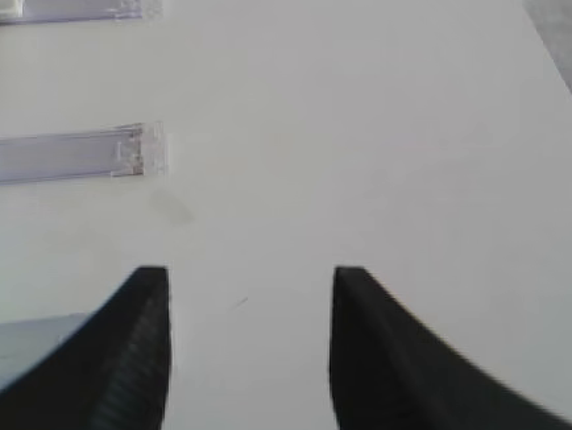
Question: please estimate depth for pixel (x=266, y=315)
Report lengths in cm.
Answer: About 31 cm

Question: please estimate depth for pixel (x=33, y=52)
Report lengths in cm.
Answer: About 40 cm

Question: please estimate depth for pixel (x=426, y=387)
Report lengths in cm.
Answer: About 8 cm

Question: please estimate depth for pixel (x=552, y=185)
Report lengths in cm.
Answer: About 38 cm

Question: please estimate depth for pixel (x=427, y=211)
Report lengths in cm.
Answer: About 36 cm

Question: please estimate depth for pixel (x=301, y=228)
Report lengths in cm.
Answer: About 34 cm

